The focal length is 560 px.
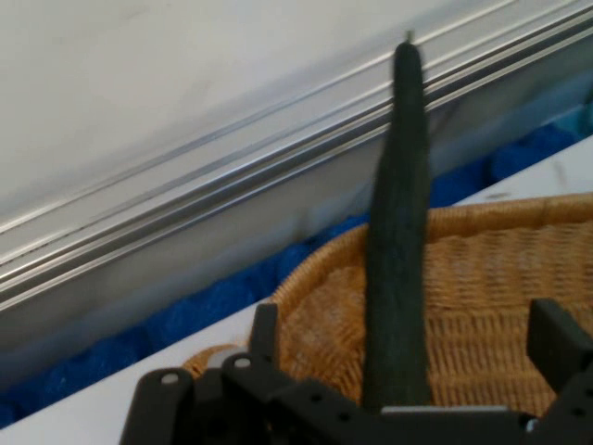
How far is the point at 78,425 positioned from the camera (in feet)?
1.335

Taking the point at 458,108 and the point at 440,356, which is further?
the point at 458,108

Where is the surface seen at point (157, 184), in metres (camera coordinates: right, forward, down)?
(-0.127, 0.511, -0.034)

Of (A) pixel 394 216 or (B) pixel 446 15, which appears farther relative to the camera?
(B) pixel 446 15

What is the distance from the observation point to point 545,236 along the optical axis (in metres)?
0.371

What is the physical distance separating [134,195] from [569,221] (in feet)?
1.156

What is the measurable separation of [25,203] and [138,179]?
0.099m

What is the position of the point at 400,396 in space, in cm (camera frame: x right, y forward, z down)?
(5.4, 29.5, 9.2)

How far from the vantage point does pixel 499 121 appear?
0.696 metres

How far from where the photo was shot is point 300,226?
669mm

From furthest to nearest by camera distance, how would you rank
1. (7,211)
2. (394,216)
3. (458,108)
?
(458,108)
(7,211)
(394,216)

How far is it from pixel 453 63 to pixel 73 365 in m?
0.526

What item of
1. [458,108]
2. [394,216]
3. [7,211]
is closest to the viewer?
[394,216]

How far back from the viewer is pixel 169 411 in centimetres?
11.0

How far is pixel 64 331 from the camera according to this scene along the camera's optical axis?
2.039 feet

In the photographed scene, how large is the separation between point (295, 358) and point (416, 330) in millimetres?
91

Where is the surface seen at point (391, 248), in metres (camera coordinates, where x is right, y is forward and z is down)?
(0.054, 0.321, 0.016)

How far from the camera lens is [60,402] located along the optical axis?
0.416 m

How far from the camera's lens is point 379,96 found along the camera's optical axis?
53.5 cm

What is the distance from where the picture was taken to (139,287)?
2.034 feet

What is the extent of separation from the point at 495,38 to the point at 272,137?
0.243m

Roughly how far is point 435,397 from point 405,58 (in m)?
0.217
